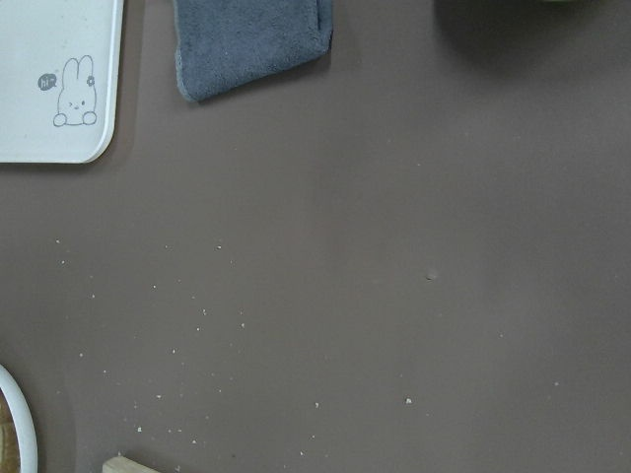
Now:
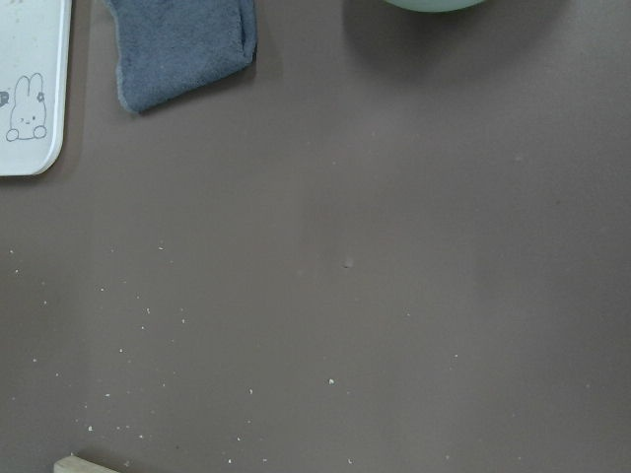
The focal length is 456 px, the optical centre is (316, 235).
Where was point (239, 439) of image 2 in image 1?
[301, 452]
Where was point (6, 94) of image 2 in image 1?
[53, 76]
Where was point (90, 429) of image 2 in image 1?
[139, 429]
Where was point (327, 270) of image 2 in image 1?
[407, 281]
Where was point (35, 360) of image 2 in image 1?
[81, 354]
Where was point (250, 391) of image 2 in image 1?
[315, 404]
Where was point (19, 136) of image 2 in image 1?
[67, 121]
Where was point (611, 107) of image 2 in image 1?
out of view
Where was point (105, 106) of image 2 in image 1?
[160, 93]
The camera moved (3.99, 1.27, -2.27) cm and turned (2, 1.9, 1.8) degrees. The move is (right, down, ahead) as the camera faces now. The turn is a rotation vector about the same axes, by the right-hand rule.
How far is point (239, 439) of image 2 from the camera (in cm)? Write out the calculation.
Match in image 1: (301, 452)
Lens distortion: small
Corrected for the turn = (301, 452) rotated by (-2, -1.9, -1.8) degrees = (293, 473)
Parallax in x = 293 - 239 = 54 px
Pixels from centre = 293 - 316 = -23 px
Depth = (focal length * move right - pixels from centre * move ahead) / parallax = (456 * 3.99 - (-23) * (-2.27)) / 54 = (1819.44 - 52.21) / 54 = 1767.23 / 54 = 32.7 cm
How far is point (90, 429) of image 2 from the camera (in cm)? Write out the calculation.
Match in image 1: (139, 429)
Lens distortion: small
Corrected for the turn = (139, 429) rotated by (-2, -1.9, -1.8) degrees = (125, 457)
Parallax in x = 125 - 90 = 35 px
Pixels from centre = 125 - 316 = -191 px
Depth = (focal length * move right - pixels from centre * move ahead) / parallax = (456 * 3.99 - (-191) * (-2.27)) / 35 = (1819.44 - 433.57) / 35 = 1385.87 / 35 = 39.6 cm
